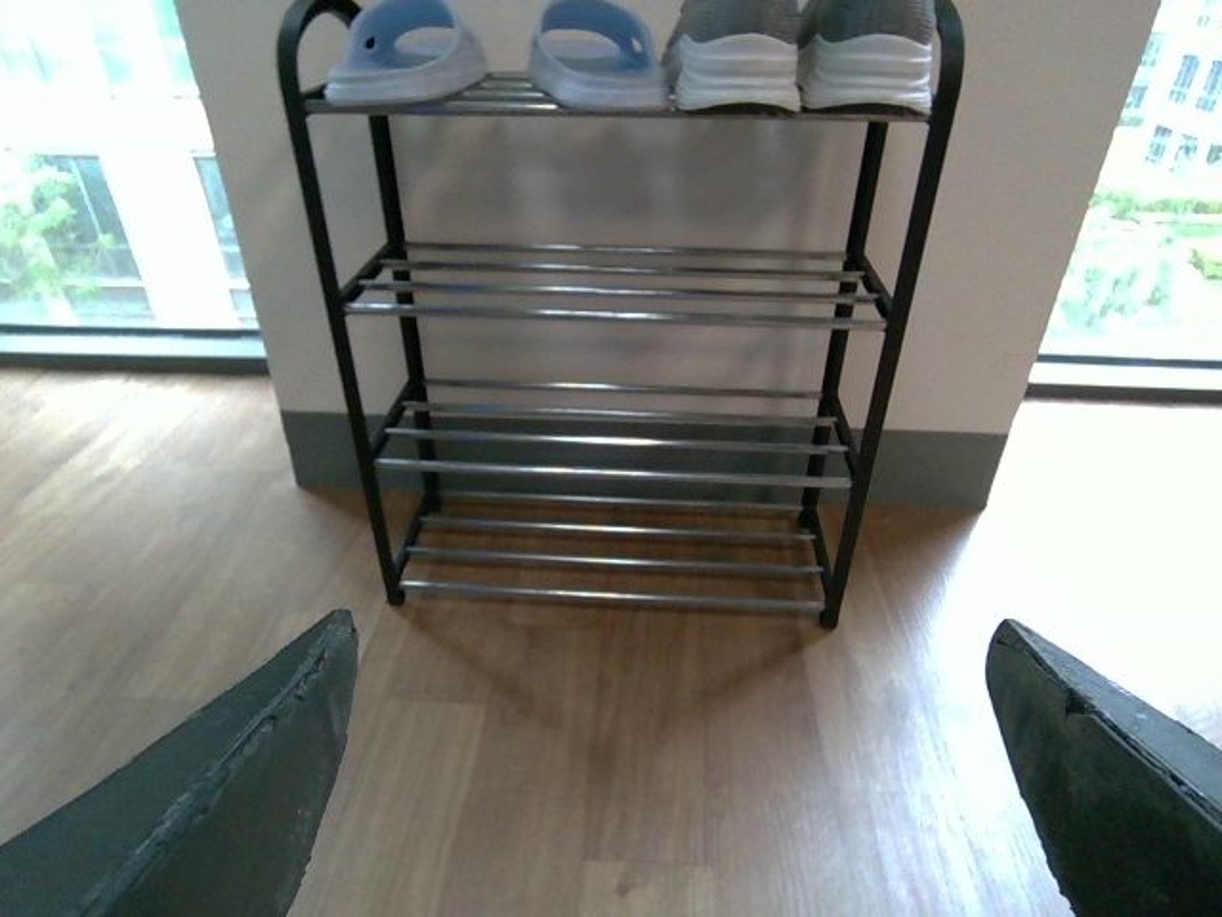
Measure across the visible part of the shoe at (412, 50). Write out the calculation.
Real span ≈ 9.7 cm
Edges: (348, 53), (481, 47)
Span in the image = √((481 − 348)² + (53 − 47)²) = 133 px
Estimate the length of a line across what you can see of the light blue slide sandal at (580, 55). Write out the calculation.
Real span ≈ 9.2 cm
Edges: (531, 55), (653, 55)
Span in the image = 653 − 531 = 122 px
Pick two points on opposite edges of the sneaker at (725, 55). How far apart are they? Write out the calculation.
Real span ≈ 9.3 cm
Edges: (665, 55), (797, 55)
Span in the image = 797 − 665 = 132 px
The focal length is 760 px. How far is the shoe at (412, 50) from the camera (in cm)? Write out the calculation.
Distance from the camera = focal length × real span / span in the image = 760 × 9.7 / 133 = 55.4 cm
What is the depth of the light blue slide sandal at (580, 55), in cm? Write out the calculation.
Distance from the camera = focal length × real span / span in the image = 760 × 9.2 / 122 = 57.3 cm
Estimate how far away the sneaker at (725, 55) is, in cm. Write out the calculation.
Distance from the camera = focal length × real span / span in the image = 760 × 9.3 / 132 = 53.5 cm
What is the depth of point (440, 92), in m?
0.55
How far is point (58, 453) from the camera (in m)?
1.10
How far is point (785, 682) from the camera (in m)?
0.75
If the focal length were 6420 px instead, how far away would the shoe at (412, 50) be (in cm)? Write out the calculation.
Distance from the camera = focal length × real span / span in the image = 6420 × 9.7 / 133 = 468.2 cm
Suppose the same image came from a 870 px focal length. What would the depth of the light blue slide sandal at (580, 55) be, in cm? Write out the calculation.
Distance from the camera = focal length × real span / span in the image = 870 × 9.2 / 122 = 65.6 cm
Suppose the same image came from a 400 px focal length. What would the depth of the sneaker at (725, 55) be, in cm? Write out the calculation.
Distance from the camera = focal length × real span / span in the image = 400 × 9.3 / 132 = 28.2 cm
